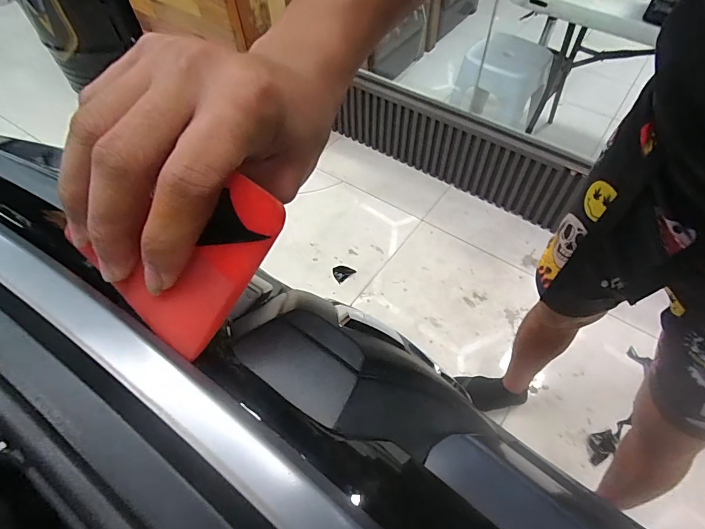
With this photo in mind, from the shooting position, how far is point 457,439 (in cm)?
19.4

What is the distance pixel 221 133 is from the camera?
0.496 feet

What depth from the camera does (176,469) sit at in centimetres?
12.4

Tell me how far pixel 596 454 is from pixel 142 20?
2279 millimetres

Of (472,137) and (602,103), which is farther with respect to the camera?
(602,103)

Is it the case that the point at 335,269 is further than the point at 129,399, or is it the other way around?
the point at 335,269

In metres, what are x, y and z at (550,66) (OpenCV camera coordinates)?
(0.736, -0.729, 1.440)

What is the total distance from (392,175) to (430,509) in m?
1.63

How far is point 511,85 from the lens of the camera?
1446mm

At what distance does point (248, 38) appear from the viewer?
155.3 cm

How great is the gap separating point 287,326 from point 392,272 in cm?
126.0

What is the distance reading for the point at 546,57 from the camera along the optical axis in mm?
1435

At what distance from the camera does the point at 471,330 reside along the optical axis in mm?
1271

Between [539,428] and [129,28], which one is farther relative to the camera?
[129,28]

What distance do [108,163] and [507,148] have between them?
149.1 cm

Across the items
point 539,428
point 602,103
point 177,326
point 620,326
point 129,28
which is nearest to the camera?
point 177,326

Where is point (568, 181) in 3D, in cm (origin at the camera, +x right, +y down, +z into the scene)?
(77.3, -29.5, 136.3)

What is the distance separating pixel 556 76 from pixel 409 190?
69.7 centimetres

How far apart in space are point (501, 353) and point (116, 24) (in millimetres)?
1966

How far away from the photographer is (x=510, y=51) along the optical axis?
145.8 centimetres

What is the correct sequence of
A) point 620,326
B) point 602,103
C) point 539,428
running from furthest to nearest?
point 602,103 → point 620,326 → point 539,428

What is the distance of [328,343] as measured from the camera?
179mm

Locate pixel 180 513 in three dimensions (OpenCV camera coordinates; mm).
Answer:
(-50, 74, 114)
